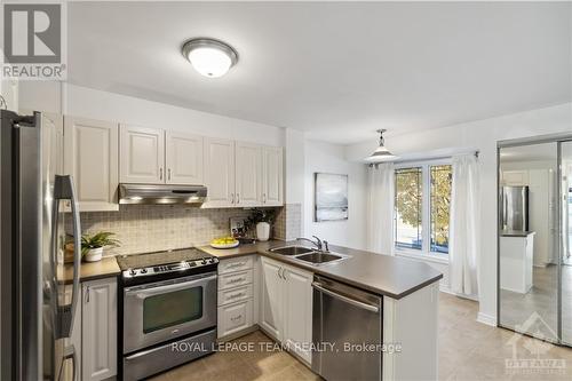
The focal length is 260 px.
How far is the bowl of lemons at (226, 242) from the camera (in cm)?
292.6
